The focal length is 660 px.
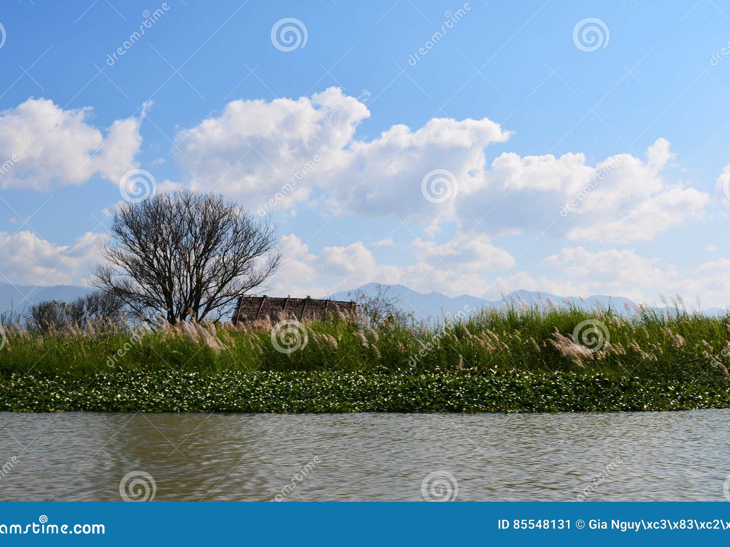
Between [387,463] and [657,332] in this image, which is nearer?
[387,463]

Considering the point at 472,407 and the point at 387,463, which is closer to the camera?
the point at 387,463

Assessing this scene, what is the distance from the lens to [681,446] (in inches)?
279

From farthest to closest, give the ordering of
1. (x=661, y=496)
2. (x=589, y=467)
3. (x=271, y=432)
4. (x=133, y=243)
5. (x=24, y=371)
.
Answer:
1. (x=133, y=243)
2. (x=24, y=371)
3. (x=271, y=432)
4. (x=589, y=467)
5. (x=661, y=496)

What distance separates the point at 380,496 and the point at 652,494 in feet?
6.91

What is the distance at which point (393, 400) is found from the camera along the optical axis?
1066cm

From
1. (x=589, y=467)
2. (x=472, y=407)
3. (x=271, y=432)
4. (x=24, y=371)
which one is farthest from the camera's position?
(x=24, y=371)

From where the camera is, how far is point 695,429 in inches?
327

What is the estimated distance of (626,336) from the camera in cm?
1404

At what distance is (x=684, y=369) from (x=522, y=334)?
3.34 m

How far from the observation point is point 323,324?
652 inches

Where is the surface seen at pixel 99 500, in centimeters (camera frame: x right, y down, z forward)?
(-201, 172, 503)

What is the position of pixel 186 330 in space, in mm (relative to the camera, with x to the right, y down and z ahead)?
(-3884, 1246, 14498)

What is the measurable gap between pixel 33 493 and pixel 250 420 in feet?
14.0

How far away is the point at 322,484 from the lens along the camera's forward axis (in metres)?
5.41

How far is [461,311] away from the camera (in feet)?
51.8

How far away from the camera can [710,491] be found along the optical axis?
519 cm

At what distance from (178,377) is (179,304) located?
96.8 ft

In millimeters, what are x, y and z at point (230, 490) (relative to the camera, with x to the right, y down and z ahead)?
(-1066, 1727, 5277)

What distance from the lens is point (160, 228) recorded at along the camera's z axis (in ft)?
133

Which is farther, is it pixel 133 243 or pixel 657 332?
pixel 133 243

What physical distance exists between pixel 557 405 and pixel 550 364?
143 inches

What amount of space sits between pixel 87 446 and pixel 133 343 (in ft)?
25.7
